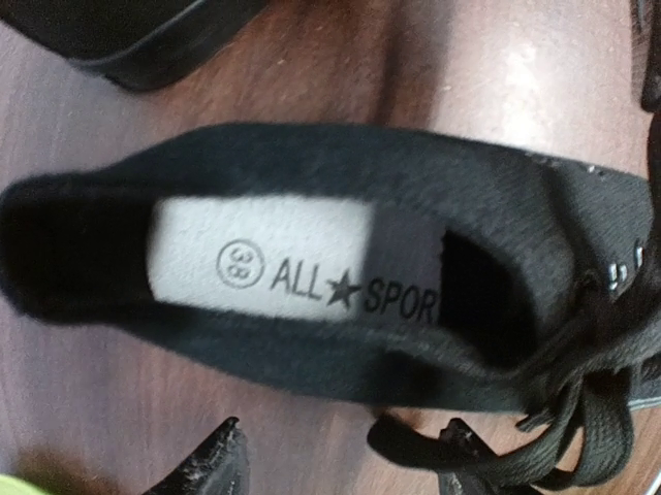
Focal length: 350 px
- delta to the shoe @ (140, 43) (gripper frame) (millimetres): left 56, then up 111, then forward 27
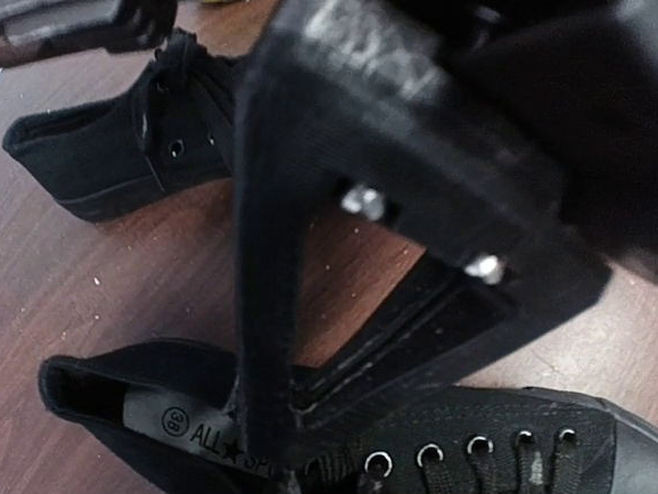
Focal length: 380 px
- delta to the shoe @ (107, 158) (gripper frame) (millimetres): left 108, then up 77, then forward 107
